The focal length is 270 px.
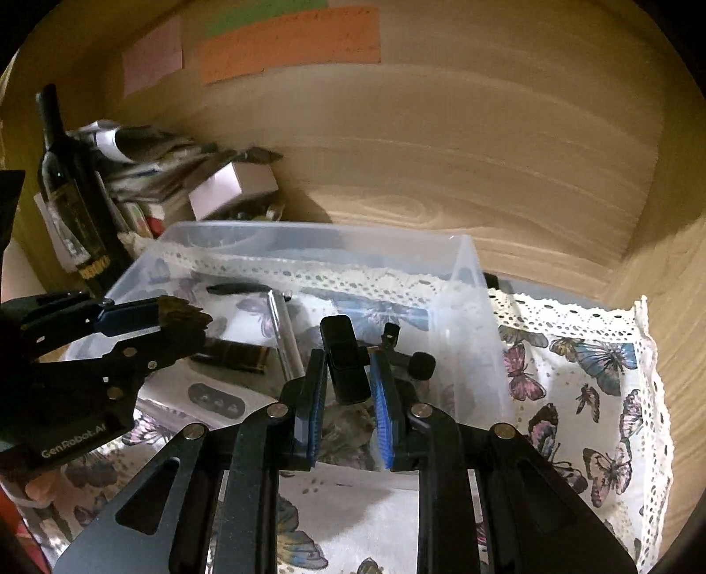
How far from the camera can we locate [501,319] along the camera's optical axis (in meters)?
0.21

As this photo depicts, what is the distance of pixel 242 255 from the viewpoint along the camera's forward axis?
238mm

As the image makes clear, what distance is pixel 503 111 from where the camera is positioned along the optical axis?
0.17 m

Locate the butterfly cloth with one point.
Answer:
(586, 376)

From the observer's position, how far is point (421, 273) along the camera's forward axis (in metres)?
0.22

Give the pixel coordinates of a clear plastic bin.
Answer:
(467, 282)

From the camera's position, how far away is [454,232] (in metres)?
0.27

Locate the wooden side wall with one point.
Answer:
(670, 273)

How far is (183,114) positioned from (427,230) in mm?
337

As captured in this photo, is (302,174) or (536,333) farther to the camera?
(302,174)

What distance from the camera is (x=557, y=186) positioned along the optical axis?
19.2cm

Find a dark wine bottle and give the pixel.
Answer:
(69, 194)

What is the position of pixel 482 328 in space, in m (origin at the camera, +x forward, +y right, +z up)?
(0.128, 0.071, -0.018)

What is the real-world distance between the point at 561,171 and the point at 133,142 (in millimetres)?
449

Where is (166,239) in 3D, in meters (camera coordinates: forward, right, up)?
(0.202, -0.160, 0.048)

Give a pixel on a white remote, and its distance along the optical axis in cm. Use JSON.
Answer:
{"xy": [211, 397], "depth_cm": 14.8}

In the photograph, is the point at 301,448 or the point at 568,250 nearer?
the point at 301,448

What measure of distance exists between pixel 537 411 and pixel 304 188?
12.07 inches

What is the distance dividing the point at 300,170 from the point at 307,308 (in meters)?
0.15

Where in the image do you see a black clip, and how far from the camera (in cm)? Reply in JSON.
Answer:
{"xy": [415, 361], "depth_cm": 17.2}

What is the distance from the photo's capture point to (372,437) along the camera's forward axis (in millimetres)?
151

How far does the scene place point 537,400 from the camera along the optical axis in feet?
0.51

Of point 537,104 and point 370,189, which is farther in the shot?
point 370,189
